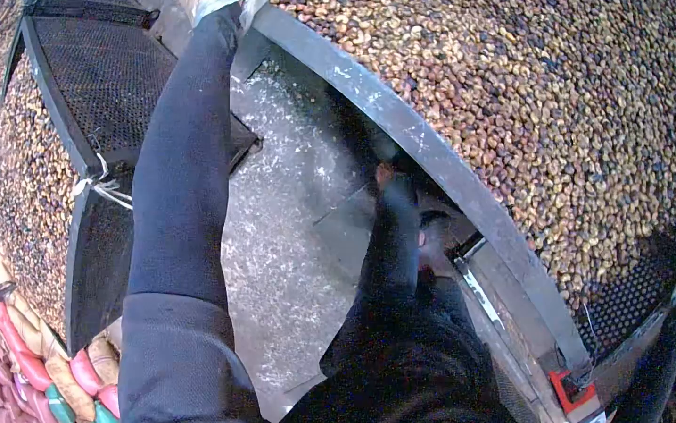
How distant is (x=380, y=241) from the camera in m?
0.668

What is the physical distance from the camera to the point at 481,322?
1248mm

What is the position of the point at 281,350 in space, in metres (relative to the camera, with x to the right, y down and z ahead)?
(-0.353, 0.893, 1.687)

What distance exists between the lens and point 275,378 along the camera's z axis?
5.801ft

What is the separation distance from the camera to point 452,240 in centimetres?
125.2

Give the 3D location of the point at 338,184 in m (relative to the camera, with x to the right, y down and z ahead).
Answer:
(0.003, -0.125, 1.322)

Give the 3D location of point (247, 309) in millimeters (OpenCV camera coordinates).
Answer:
(-559, 606, 1661)

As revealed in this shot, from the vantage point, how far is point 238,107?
130.4cm

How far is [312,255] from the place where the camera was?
4.774 ft

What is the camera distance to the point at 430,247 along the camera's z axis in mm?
1234

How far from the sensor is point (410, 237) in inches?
29.50

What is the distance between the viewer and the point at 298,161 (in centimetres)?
133.3
